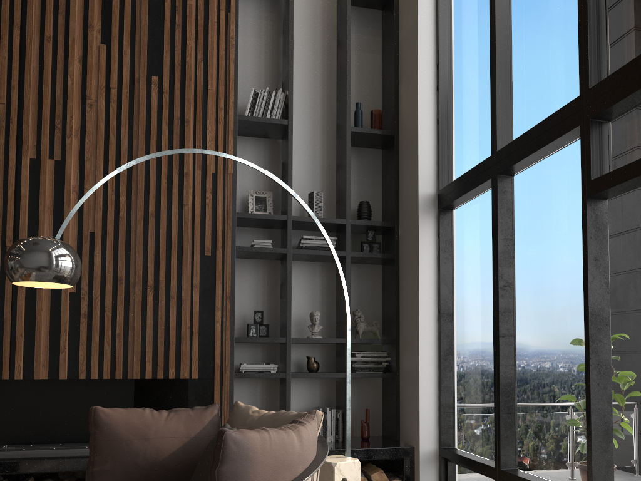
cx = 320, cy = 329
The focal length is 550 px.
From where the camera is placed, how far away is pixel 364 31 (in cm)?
519

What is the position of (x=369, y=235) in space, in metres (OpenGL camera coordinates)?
(0.43, 0.84, -4.84)

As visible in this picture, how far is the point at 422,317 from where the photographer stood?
436 cm

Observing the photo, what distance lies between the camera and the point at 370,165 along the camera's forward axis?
16.8 ft

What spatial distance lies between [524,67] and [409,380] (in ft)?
7.89

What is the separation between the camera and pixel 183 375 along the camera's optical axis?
13.7 feet

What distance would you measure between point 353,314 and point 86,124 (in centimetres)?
259

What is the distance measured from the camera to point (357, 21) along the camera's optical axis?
517 centimetres

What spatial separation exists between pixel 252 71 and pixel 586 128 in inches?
126

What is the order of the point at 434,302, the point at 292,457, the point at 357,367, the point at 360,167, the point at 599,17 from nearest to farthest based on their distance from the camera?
the point at 292,457 < the point at 599,17 < the point at 434,302 < the point at 357,367 < the point at 360,167

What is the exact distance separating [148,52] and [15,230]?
170 centimetres

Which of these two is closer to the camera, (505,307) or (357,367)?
(505,307)

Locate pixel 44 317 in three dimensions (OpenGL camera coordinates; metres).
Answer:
(-2.00, 0.09, -3.97)

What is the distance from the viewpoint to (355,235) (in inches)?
199

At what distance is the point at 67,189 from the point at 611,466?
3940mm

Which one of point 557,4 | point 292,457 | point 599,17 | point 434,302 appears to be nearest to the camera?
point 292,457

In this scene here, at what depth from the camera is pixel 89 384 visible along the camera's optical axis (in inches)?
175

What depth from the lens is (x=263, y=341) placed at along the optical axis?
449 centimetres

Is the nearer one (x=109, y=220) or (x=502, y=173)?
(x=502, y=173)

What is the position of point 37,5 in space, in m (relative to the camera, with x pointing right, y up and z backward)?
(-2.11, 2.41, -4.08)

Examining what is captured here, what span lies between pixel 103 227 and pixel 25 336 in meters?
0.97

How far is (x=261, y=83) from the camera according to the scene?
493cm

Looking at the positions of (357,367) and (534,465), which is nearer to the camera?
(534,465)
